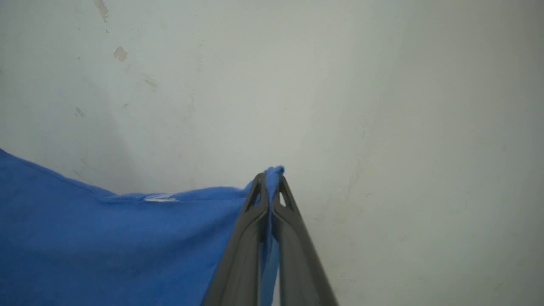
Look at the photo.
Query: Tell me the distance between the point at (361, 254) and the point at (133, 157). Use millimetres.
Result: Around 380mm, point to point.
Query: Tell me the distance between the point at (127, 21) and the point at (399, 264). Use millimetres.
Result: Around 522mm, point to point.
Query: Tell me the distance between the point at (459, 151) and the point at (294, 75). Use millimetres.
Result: Around 233mm, point to point.
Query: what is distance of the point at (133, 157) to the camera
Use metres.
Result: Depth: 0.291m.
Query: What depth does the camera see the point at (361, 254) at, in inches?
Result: About 13.5in from the camera.
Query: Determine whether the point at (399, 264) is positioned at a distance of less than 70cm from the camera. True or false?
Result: true
